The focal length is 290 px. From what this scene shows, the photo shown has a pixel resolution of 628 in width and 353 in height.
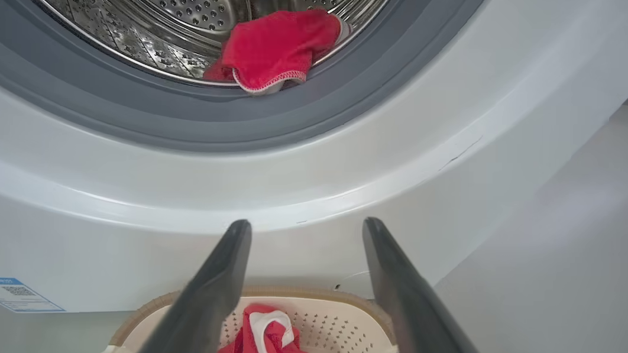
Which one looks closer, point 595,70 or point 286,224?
point 595,70

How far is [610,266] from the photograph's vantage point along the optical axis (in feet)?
1.933

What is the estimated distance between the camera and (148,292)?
0.334 meters

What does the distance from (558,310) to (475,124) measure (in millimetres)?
511

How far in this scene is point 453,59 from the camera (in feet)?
0.603

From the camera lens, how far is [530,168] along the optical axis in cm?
24.5

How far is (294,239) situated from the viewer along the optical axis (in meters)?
0.282

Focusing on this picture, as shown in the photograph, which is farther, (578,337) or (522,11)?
(578,337)

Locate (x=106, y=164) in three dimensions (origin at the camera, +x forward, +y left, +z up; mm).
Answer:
(207, 154, 9)

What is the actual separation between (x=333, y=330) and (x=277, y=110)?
266 mm

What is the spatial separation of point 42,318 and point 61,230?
276 millimetres

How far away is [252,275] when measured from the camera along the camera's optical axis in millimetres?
329

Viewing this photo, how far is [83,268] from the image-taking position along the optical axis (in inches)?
10.92

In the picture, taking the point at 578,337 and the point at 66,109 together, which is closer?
the point at 66,109

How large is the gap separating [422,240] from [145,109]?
29.2 cm

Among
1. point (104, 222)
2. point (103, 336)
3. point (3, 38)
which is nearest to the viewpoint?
point (3, 38)

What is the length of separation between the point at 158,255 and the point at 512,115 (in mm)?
324

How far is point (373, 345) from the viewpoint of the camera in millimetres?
312

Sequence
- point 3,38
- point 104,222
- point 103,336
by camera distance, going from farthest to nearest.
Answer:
point 103,336 > point 104,222 > point 3,38

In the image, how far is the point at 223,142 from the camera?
20.8cm

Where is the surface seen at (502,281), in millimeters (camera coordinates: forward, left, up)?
(529, -347, -194)

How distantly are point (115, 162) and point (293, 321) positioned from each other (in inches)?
10.01

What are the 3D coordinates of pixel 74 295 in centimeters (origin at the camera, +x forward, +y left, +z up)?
(32.5, 28.6, -14.3)
